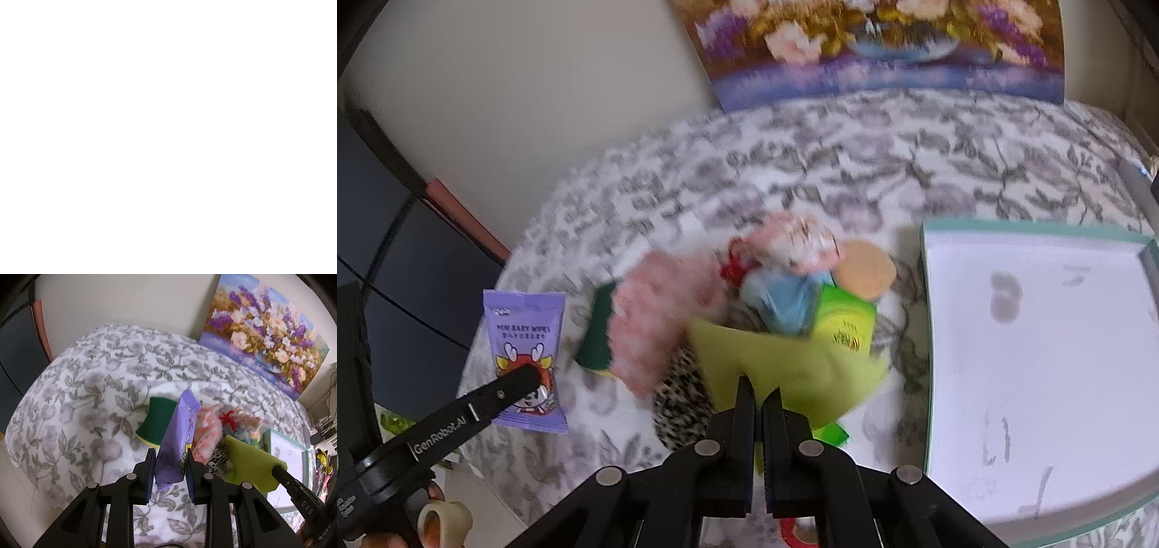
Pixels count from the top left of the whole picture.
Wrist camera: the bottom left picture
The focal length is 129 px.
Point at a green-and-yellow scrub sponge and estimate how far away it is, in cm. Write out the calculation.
Location: (155, 423)
Edges: (145, 444), (164, 397)
Size in pixels = √((164 - 145)² + (444 - 397)²) = 51 px
Real size ≈ 9.9 cm
Distance from the camera = focal length · real size / size in pixels = 129 · 9.9 / 51 = 25.0 cm
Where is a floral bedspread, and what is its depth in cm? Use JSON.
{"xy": [84, 401], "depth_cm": 26.1}
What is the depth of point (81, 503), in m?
0.049
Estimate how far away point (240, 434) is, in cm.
22.4
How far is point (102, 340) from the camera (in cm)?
39.9
